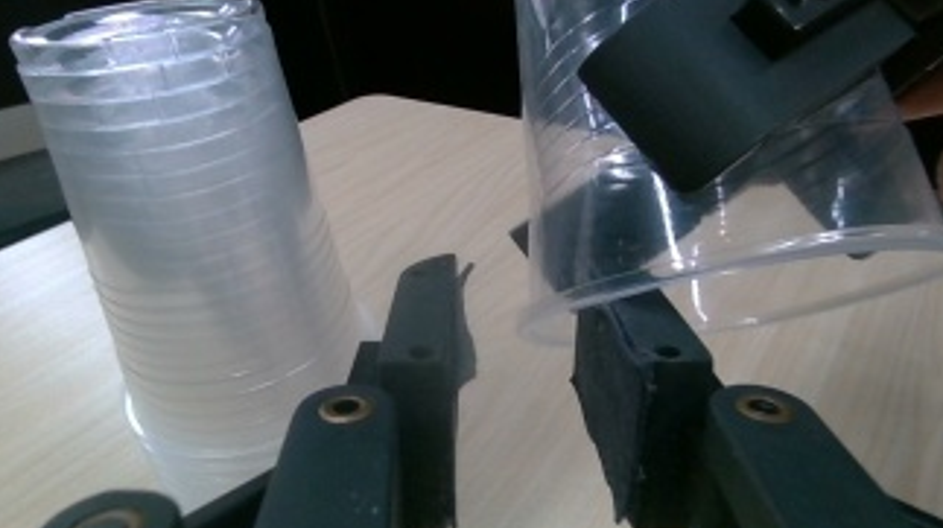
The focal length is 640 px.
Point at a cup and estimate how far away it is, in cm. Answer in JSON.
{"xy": [150, 74], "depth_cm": 12.3}
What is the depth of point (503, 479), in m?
0.251
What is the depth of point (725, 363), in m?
0.297
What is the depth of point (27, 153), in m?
1.260
